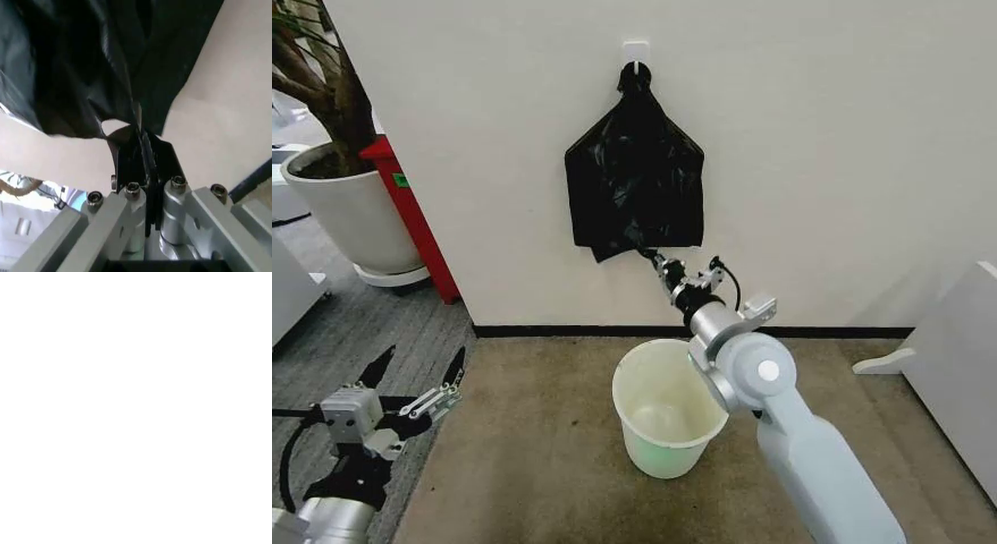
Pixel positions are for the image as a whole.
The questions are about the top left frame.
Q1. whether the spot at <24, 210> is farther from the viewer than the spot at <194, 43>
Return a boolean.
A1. True

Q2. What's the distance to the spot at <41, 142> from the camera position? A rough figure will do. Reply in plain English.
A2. In camera coordinates, the spot at <41, 142> has a depth of 503 mm.

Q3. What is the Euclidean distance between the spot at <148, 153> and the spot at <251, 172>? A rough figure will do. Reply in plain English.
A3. A string stretched from the spot at <148, 153> to the spot at <251, 172> would measure 585 mm.

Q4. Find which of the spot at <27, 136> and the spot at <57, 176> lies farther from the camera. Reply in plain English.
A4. As for the spot at <27, 136> and the spot at <57, 176>, the farther away is the spot at <57, 176>.

